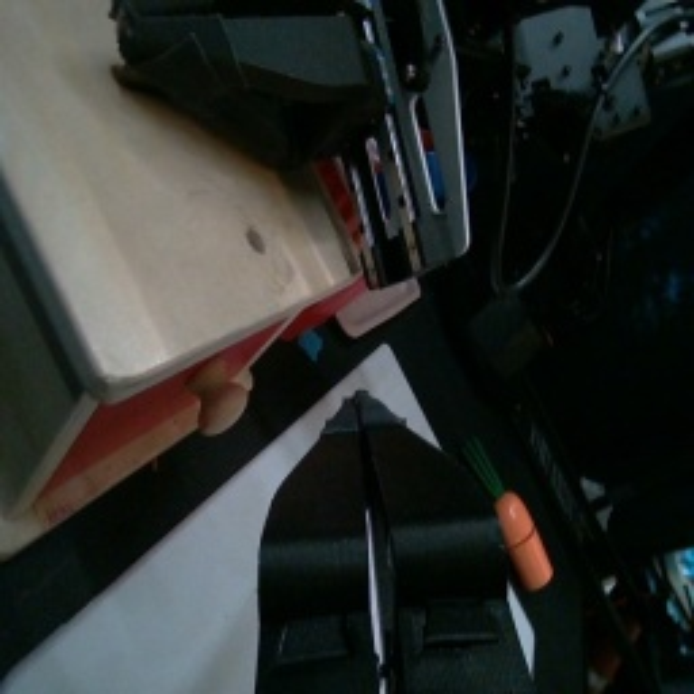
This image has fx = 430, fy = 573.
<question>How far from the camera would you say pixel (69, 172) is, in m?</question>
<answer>Approx. 0.100m.</answer>
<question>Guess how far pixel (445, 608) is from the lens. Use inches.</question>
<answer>Approx. 2.8in.</answer>
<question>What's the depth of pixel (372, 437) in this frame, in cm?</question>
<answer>Approx. 11.2cm.</answer>
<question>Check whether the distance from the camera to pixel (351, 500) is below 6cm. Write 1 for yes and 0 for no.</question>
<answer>0</answer>
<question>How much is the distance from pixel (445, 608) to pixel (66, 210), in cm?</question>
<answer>Approx. 10.3cm.</answer>
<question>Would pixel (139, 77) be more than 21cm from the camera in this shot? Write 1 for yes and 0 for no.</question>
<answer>0</answer>
